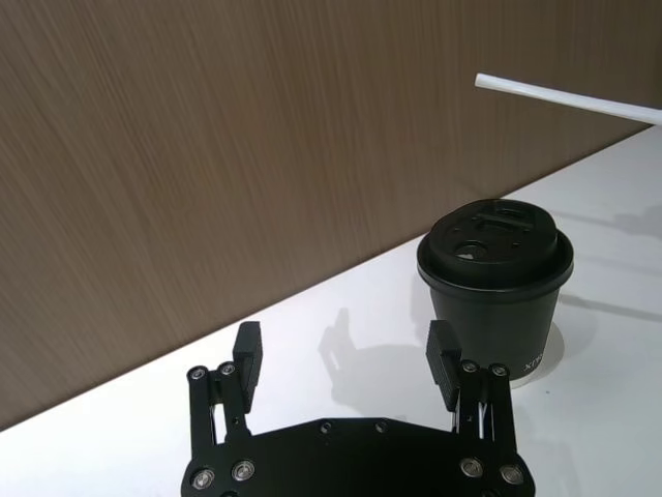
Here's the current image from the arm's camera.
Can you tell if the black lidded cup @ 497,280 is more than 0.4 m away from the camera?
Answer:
No.
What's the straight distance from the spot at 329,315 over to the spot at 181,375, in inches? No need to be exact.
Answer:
5
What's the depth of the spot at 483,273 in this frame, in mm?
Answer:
218
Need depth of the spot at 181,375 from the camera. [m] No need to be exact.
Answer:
0.35
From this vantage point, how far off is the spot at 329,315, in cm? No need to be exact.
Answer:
38
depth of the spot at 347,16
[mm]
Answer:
340
